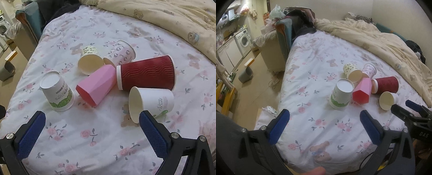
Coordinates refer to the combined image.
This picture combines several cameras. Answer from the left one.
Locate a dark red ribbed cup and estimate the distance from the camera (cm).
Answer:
[148, 73], 22.8 cm

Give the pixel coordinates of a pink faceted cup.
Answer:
(97, 84)

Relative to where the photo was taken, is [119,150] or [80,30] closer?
[119,150]

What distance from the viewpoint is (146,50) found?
36.4 cm

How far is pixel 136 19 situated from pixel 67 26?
1.200ft

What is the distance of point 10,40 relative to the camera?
2.382ft

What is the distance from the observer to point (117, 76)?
24.7cm

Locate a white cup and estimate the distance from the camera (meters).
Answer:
(151, 102), 0.188 meters

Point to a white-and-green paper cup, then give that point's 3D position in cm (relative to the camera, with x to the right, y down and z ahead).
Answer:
[58,91], at (-10.4, 1.0, 22.3)

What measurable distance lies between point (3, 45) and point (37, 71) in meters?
2.620

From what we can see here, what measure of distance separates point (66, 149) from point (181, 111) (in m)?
0.260

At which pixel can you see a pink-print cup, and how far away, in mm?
[122,54], 286 mm

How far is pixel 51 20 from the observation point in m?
0.597

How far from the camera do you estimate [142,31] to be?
0.416 meters

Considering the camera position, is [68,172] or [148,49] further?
[148,49]

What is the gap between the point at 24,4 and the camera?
22.57 inches

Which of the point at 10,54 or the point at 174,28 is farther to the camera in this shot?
the point at 10,54

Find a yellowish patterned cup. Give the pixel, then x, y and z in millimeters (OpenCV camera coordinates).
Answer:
(90, 60), at (-45, -72, 290)

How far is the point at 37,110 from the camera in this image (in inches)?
10.27

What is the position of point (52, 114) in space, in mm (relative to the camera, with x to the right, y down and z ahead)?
(-136, 71, 257)

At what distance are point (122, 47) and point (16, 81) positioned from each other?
1.354 metres

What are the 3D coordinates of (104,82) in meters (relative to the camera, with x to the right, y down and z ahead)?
(-0.007, -0.010, 0.248)

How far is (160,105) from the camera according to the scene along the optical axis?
19.3 cm
